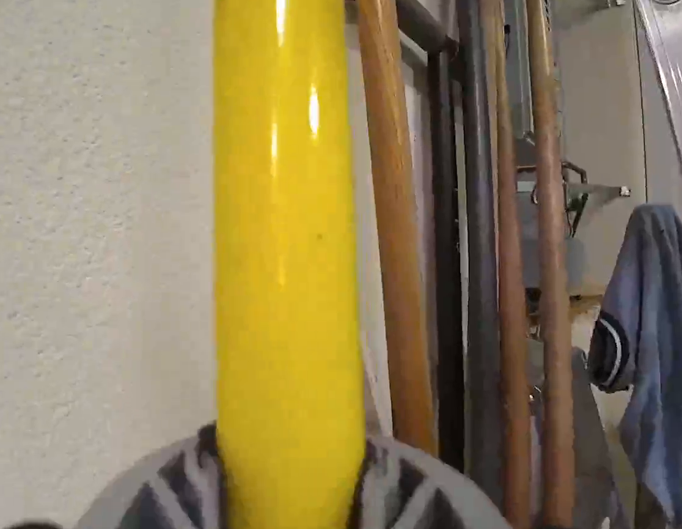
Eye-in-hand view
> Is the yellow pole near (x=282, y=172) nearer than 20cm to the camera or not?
Yes
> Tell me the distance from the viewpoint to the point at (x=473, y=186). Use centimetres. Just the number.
70.4
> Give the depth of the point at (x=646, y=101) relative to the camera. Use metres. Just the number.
2.629
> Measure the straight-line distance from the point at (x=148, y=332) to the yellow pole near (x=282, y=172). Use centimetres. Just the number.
27.4
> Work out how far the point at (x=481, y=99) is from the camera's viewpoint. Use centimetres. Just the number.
71.8
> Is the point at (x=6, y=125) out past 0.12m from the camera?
Yes
